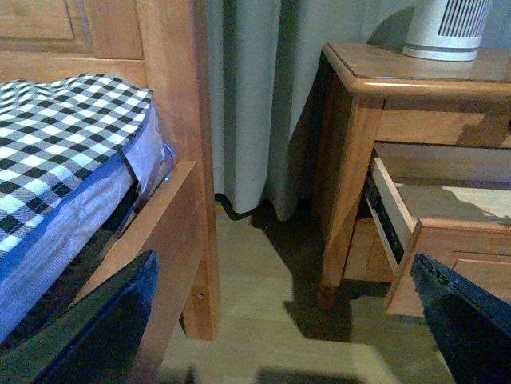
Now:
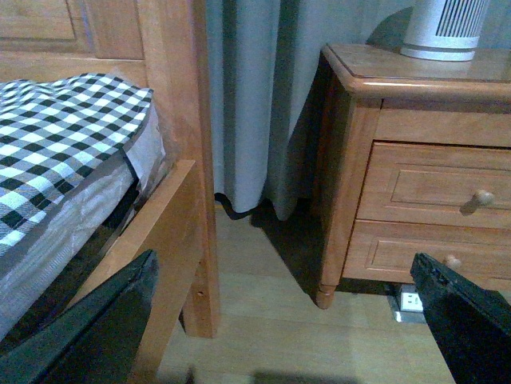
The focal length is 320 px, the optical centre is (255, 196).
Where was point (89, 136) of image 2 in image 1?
[88, 138]
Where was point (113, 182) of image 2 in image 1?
[112, 185]
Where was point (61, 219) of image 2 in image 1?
[58, 223]
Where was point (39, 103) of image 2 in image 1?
[37, 104]
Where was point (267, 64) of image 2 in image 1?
[267, 64]
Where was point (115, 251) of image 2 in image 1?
[114, 254]
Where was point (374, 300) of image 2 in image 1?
[374, 301]
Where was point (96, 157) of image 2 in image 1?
[94, 159]
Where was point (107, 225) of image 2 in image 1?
[106, 228]
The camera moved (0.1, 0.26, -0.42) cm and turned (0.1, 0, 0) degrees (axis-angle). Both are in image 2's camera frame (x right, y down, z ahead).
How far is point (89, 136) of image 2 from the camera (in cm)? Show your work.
Same point in image 1: (88, 138)
Lens distortion: small
Without the rotation = (88, 138) rotated by (-0.1, 0, 0) degrees = (88, 139)
Disparity in y = 139 - 136 = 3 px, too small to triangulate
Estimated depth ≈ 26.8 cm
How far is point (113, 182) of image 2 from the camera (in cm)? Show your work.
Same point in image 1: (112, 185)
Lens distortion: small
Without the rotation = (112, 185) rotated by (-0.1, 0, 0) degrees = (112, 186)
Disparity in y = 186 - 182 = 4 px, too small to triangulate
Estimated depth ≈ 28.4 cm
